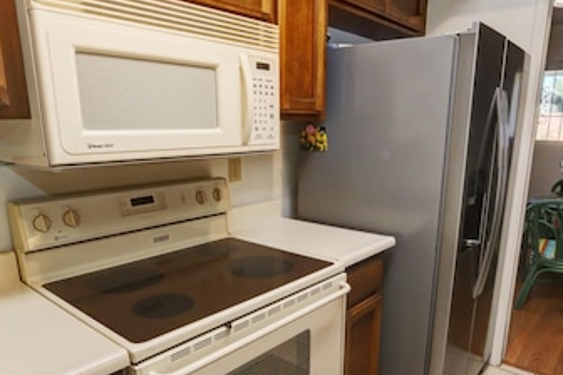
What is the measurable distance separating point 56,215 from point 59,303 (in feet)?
0.92

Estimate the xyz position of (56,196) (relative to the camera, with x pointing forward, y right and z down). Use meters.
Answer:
(1.29, -0.64, 0.03)

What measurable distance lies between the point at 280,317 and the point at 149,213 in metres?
0.60

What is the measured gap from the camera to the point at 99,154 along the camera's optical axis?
1.03 meters

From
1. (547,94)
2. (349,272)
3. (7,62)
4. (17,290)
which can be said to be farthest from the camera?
(547,94)

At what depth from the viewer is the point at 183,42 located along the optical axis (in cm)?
117

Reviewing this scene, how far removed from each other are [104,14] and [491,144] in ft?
4.68

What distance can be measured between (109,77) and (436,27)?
1.88m

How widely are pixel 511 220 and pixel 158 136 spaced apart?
1.82m

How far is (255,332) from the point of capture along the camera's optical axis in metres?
1.07

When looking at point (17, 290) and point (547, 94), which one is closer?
point (17, 290)

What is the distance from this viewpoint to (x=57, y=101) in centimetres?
97

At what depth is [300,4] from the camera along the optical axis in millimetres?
1596

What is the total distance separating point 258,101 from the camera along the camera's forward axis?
137 cm

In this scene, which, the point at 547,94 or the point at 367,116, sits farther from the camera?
the point at 547,94

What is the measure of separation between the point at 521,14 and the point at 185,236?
183 centimetres

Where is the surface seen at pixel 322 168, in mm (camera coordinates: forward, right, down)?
(1905, 181, -73)

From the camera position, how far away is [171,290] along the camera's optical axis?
1.18m

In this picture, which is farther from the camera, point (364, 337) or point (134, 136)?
point (364, 337)

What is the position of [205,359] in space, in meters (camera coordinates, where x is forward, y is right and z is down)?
(0.94, -0.17, 0.38)

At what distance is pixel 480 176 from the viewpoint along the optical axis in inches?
66.8

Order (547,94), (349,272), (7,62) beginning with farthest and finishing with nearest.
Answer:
(547,94) > (349,272) > (7,62)

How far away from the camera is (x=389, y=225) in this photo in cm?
174
